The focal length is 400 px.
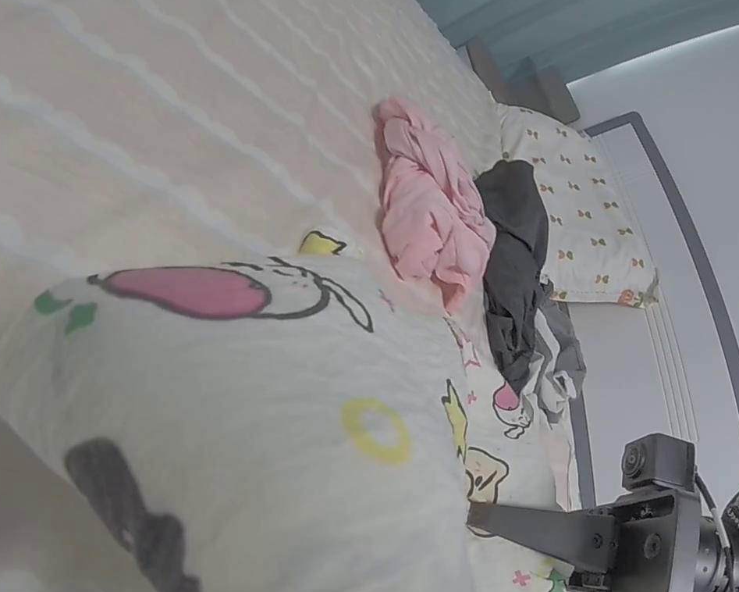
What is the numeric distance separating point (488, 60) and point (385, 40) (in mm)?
1055

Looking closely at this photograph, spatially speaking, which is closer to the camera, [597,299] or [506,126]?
[597,299]

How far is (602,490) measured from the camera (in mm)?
848

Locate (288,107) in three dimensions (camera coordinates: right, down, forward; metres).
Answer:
(-0.079, -0.184, 0.377)

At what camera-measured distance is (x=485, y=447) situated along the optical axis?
0.611 ft

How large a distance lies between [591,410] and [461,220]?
0.775 meters

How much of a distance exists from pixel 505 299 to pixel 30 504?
601 mm

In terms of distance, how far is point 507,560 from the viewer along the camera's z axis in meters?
0.157

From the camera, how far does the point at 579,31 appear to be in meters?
1.346

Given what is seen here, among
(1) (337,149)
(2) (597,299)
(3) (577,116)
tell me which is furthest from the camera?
(3) (577,116)

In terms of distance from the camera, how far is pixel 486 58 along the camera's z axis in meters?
1.479

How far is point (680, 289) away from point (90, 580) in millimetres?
1273

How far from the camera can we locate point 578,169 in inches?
44.77

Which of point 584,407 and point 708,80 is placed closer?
point 584,407

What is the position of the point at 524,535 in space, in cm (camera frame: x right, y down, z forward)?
(7.1, 10.8, 15.6)

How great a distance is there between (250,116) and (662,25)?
1.768 m

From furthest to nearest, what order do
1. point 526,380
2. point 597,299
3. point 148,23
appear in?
point 597,299, point 526,380, point 148,23

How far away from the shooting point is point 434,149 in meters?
0.452

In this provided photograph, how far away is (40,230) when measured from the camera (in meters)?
0.174

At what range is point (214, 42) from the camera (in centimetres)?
32.1

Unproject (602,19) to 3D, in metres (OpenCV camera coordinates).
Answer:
(0.869, -1.088, 1.267)

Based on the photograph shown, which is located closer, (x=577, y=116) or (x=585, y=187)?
(x=585, y=187)

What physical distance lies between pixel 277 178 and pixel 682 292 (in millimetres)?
1102
